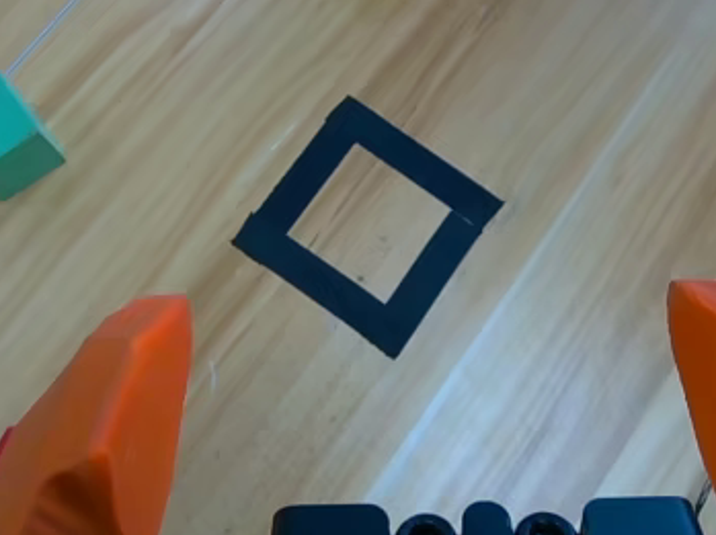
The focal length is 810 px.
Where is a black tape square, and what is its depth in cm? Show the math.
Position in the image: (386, 322)
Edges: (290, 169), (448, 280)
Size in the image = sqrt((448 - 290)**2 + (280 - 169)**2) = 193 px
Real size ~ 10.1 cm
Depth = focal length * real size / size in the image = 810 * 10.1 / 193 = 42.4 cm
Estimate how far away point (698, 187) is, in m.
0.433
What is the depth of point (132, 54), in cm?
43.5
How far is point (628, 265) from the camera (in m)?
0.422
